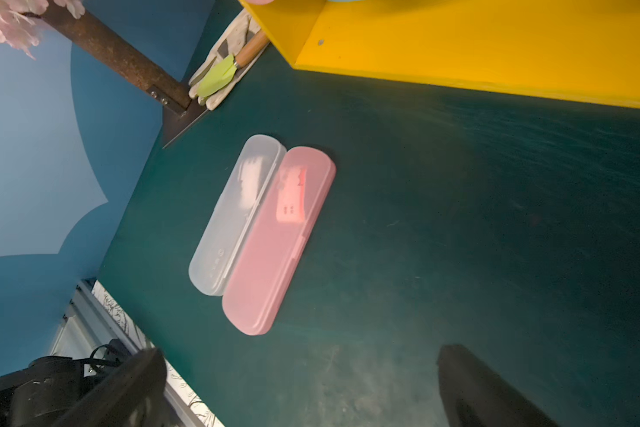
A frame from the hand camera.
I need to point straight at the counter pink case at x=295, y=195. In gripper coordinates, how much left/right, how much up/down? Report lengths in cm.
It's 0.6 centimetres to the left and 6.6 centimetres down.

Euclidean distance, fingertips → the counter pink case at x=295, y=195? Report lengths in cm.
26.6 centimetres away.

